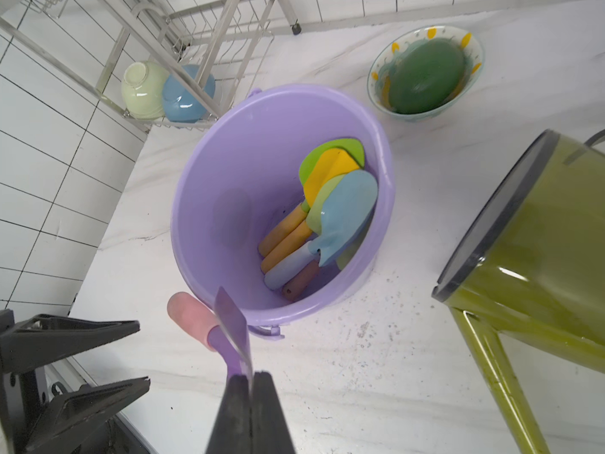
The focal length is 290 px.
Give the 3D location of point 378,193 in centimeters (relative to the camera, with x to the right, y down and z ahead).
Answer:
(5.2, -2.3, 22.2)

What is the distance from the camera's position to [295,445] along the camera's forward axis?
348 millimetres

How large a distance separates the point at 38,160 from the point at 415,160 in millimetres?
656

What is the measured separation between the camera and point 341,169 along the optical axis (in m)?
0.289

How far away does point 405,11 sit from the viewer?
0.493 metres

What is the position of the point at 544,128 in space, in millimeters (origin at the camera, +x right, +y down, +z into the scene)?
(262, -103, 375)

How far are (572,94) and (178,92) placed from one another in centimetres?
52.2

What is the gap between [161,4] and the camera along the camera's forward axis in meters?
0.598

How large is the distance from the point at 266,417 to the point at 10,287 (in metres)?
0.699

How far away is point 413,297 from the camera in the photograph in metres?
0.362

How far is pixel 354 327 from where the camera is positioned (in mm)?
369

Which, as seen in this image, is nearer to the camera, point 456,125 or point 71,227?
point 456,125

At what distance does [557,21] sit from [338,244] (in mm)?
385

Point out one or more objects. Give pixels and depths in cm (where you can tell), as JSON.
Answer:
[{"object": "olive watering can", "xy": [577, 245], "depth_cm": 24.7}, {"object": "lilac bucket", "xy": [193, 183], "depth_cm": 29.5}, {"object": "white table", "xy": [383, 414], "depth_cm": 33.5}, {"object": "purple shovel", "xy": [232, 320]}]

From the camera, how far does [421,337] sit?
347mm

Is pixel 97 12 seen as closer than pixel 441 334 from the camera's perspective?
No

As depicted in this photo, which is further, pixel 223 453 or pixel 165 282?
pixel 165 282

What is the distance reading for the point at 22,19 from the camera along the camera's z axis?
1.329 ft
